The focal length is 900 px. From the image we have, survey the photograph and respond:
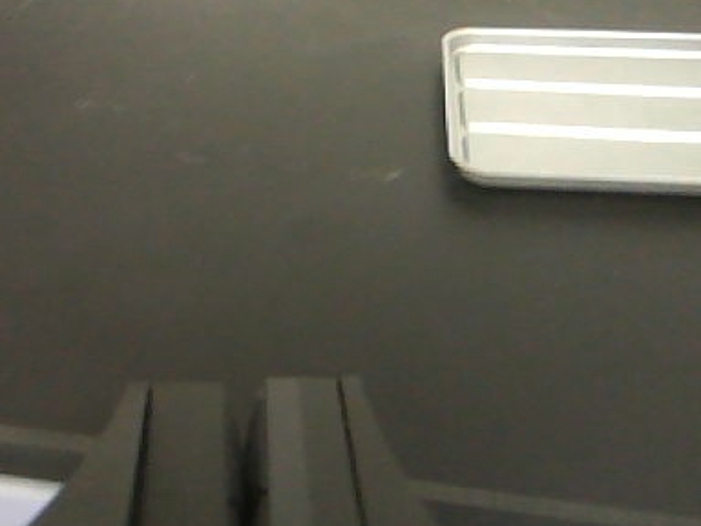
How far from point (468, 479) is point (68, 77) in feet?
1.050

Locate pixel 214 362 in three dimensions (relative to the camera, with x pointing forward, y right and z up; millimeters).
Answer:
(316, -48, -35)

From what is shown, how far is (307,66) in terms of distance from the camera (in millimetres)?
496

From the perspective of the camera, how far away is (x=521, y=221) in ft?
1.265

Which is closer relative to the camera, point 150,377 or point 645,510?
point 645,510

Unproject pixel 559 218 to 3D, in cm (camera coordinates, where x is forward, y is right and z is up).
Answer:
(38.8, 8.6, 1.9)

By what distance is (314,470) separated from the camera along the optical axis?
0.100 metres

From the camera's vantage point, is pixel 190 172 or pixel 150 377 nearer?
pixel 150 377

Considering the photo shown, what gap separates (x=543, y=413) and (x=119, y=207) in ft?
0.637

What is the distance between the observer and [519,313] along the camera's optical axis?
34.1 cm

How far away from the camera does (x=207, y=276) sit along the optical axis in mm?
351

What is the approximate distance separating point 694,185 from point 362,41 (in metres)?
0.207

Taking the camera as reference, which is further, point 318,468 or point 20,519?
point 20,519

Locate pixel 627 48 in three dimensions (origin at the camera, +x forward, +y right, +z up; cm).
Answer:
(50.7, 14.9, 11.7)

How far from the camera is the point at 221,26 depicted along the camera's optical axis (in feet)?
1.765

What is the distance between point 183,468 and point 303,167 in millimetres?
320

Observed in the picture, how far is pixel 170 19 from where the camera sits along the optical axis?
545 mm

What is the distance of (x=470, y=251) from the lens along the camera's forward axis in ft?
1.209

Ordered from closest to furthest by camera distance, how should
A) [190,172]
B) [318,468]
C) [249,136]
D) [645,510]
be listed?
[318,468]
[645,510]
[190,172]
[249,136]

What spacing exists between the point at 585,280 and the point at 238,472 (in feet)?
0.897

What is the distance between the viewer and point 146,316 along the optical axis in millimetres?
332

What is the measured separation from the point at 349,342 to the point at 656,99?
0.233 metres

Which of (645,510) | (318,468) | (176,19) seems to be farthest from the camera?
(176,19)
